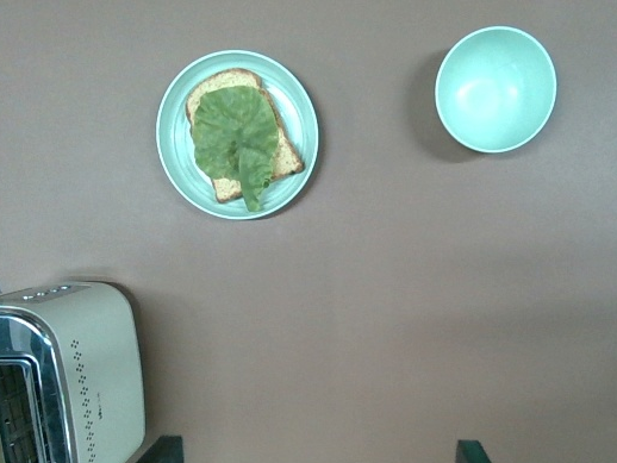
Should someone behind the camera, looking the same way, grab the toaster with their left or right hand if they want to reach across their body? Right.
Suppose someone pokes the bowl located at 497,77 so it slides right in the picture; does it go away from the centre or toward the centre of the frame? Away from the centre.
